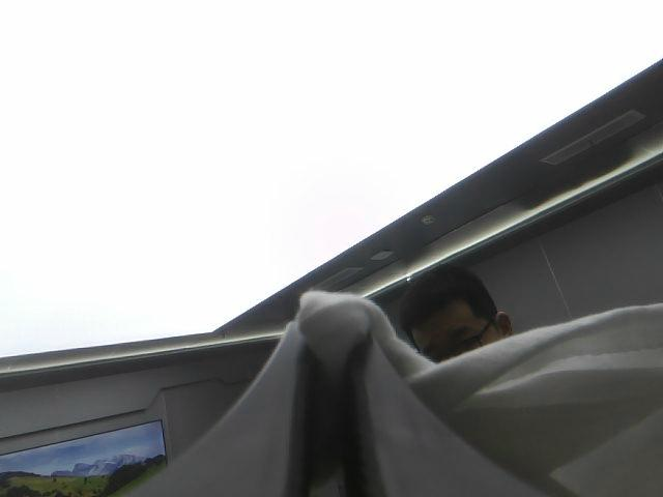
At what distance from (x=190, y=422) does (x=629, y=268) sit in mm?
3372

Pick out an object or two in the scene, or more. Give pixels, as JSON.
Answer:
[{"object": "T-shirt", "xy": [518, 384]}]

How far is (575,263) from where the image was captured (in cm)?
335.6

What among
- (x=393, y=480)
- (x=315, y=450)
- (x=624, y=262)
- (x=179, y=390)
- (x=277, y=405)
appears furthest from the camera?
(x=179, y=390)

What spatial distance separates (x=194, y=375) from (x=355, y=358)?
458.6cm

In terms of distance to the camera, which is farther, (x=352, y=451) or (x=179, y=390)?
(x=179, y=390)

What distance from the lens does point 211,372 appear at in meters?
4.485

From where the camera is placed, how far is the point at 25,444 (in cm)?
333.8

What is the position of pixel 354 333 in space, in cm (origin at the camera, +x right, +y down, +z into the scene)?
(0.6, 2.3, 10.5)

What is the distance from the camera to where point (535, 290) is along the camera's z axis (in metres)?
3.521

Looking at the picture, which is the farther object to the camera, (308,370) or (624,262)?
(624,262)

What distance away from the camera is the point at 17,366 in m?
3.377

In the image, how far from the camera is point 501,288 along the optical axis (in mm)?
3704

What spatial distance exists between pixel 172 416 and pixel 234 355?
814mm

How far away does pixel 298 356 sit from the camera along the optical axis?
9.7 centimetres

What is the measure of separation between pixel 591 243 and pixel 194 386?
126.99 inches

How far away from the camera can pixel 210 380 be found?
4438 millimetres

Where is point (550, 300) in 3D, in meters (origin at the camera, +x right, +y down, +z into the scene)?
(1.482, 0.518, 3.430)
